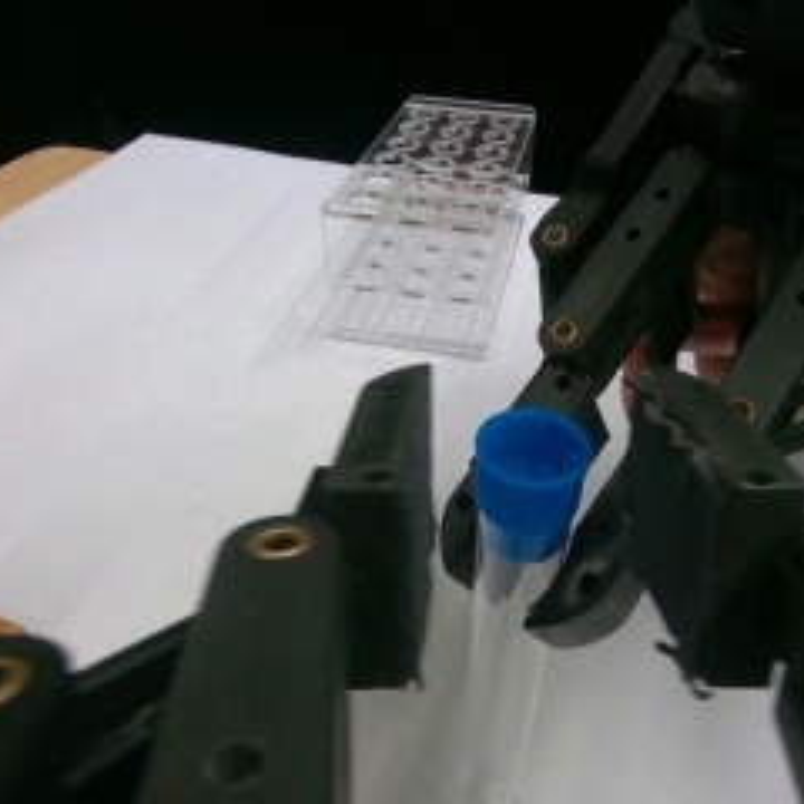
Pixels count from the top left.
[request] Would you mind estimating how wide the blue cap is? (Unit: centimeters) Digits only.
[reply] 1.5
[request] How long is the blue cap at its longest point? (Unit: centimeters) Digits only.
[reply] 2.2
